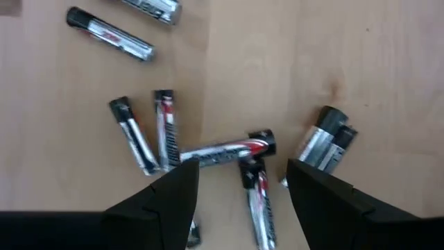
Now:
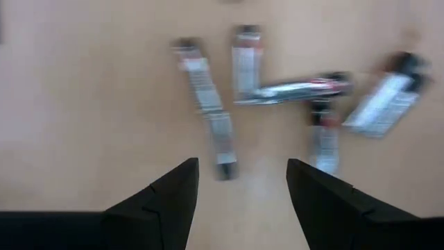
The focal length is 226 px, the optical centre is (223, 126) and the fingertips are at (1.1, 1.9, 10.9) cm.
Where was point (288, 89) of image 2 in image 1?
[217, 151]
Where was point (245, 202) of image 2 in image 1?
out of view
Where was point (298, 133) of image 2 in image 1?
[235, 197]
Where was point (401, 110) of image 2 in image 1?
[328, 164]
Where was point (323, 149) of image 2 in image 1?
[261, 214]
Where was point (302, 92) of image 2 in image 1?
[230, 154]
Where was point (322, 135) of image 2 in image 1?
[257, 199]
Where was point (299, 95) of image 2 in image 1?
[229, 156]
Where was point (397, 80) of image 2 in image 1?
[323, 135]
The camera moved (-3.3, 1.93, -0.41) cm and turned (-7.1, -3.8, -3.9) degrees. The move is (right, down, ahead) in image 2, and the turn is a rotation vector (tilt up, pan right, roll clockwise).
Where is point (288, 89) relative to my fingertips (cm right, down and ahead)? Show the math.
Same point in image 1: (217, 151)
Lens distortion: small
With the camera's turn undone = (217, 151) rotated by (7.1, 3.8, 3.9) degrees = (231, 123)
Shift in x = 231 − 288 = -57 px
Pixels from centre = 231 − 223 = 8 px
Depth = (focal length × move right − pixels from centre × move ahead) ÷ shift = (226 × (-3.3) − 8 × (-0.41)) ÷ (-57) = (-745.8 − (-3.28)) ÷ (-57) = -742.52 ÷ (-57) = 13.0 cm
Right of the camera = (x − centre x) × depth ÷ focal length = (288 − 223) × 13.0 ÷ 226 = 3.7 cm
Down from the camera = (y − centre y) × depth ÷ focal length = (89 − 126) × 13.0 ÷ 226 = -2.1 cm
Offset = (right, down, depth) − fingertips = (3.7, -2.1, 13.0) − (1.1, 1.9, 10.9) = (2.6, -4.0, 2.1) cm
Is that point where the fingertips would close? no
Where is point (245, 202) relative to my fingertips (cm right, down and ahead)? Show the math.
Same point in image 1: out of view, so can't triangulate
Depth ≈ 15.1 cm
Right of the camera = (x − centre x) × depth ÷ focal length = (245 − 223) × 15.1 ÷ 226 = 1.5 cm
Down from the camera = (y − centre y) × depth ÷ focal length = (202 − 126) × 15.1 ÷ 226 = 5.1 cm
Offset = (right, down, depth) − fingertips = (1.5, 5.1, 15.1) − (1.1, 1.9, 10.9) = (0.4, 3.2, 4.2) cm
Is that point where the fingertips would close? no
